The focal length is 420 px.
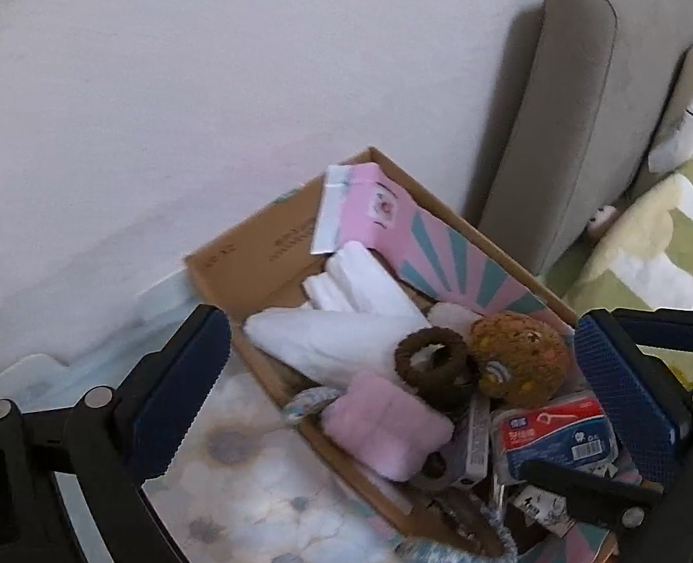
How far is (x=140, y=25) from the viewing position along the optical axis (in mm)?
189

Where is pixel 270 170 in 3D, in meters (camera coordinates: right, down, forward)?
(-0.063, -0.088, 0.327)

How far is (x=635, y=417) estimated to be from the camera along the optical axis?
0.223 feet

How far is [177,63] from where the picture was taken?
22.1 cm

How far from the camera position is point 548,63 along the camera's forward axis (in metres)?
0.32

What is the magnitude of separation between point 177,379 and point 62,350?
0.34m

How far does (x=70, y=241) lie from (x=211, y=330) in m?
0.24

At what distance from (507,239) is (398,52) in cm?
27.8

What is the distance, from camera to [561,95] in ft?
1.08

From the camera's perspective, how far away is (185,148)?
27.1 cm

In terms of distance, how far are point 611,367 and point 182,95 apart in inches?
10.68

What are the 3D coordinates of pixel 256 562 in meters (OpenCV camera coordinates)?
(-0.070, 0.202, 0.243)

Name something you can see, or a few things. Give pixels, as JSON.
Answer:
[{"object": "brown hair tie", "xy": [432, 363]}, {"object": "cardboard box", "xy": [242, 250]}, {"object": "floral blue cloth", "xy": [269, 510]}, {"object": "brown plush toy", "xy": [517, 359]}, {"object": "pink cloth", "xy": [387, 425]}]

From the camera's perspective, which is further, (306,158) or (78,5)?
(306,158)

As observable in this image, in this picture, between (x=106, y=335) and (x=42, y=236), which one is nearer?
(x=42, y=236)

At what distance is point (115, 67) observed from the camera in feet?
0.66

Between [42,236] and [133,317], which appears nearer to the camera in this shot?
[42,236]

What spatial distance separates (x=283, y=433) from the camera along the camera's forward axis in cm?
30.6
